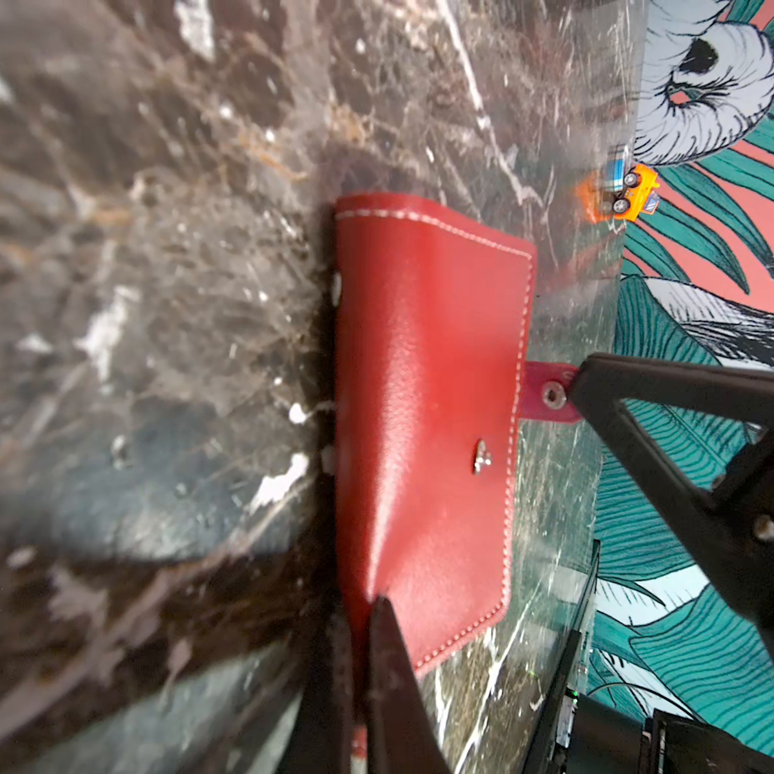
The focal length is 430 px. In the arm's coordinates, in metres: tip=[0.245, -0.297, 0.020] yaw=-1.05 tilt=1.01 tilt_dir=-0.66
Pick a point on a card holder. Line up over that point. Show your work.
Card holder: pixel (428, 415)
Spot straight below the gripper: (334, 609)
Gap right in the picture ≈ 0.014 m
Gap up in the picture ≈ 0.042 m
Picture right, in the arm's axes = (cos(yaw), sin(yaw)) = (cos(-1.05), sin(-1.05)) = (0.498, -0.867)
Picture up, in the arm's axes = (-sin(yaw), cos(yaw)) = (0.867, 0.498)
Move = gap right × picture right + gap up × picture up = 0.014 × (0.498, -0.867) + 0.042 × (0.867, 0.498) = (0.043, 0.009) m
Goal = tip + move = (0.245, -0.297) + (0.043, 0.009) = (0.288, -0.288) m
Length of the move = √(0.043² + 0.009²) = 0.044 m
Lined up before the move (within 0.02 m)? 0.044 ≥ 0.02, so no
